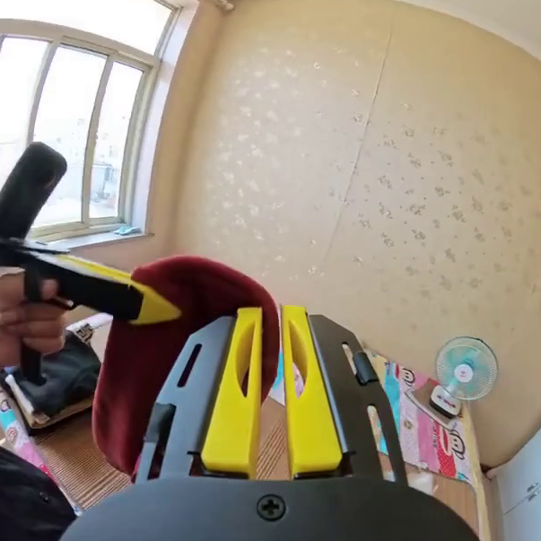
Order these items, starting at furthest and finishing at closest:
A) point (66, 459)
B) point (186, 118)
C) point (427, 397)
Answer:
point (186, 118) → point (427, 397) → point (66, 459)

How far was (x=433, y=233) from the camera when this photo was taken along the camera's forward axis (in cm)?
139.7

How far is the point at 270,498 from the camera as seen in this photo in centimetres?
4.0

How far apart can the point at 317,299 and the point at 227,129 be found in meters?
1.505

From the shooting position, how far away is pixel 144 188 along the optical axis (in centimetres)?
194.8

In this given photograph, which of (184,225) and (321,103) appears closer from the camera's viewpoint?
(321,103)

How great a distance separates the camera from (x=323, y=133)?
159.4 centimetres

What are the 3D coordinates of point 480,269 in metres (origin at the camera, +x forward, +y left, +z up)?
(1.281, -1.324, 0.063)

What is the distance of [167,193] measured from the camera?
2.114 metres

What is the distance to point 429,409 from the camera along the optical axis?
1178mm

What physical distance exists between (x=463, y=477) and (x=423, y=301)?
1080mm

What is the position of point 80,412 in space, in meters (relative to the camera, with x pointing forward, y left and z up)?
(0.691, 0.731, -0.499)

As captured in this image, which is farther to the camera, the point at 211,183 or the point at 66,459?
the point at 211,183

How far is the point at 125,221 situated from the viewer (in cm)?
206.6

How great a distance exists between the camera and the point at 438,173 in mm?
1329

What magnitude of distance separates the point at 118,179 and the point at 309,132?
159.7cm

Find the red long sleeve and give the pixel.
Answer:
(199, 323)

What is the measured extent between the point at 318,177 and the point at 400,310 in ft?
3.435
